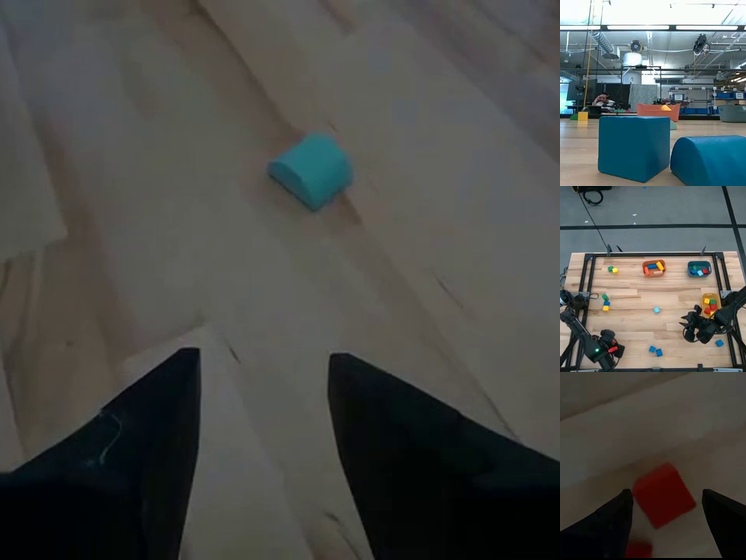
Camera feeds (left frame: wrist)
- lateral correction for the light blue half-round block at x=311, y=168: Right.
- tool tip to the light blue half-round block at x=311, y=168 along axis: 16.5 cm.
